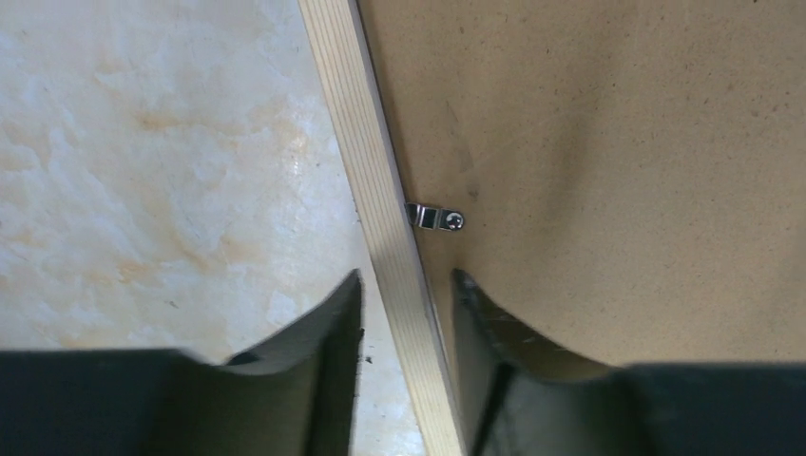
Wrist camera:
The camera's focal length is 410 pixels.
Q1. What is the lateral distance, with direction, from the gripper tips to the small metal clip at (427, 218)?
A1. right by 0.006 metres

Q2. Can you confirm the jaws are lined up with the wooden strip at (331, 18) to within 0.03 metres? Return a boolean.
A2. false

Q3. Tell me whether the jaws would still fall short of the wooden strip at (331, 18) once pushed 0.034 metres along their axis. Return a boolean.
A3. true

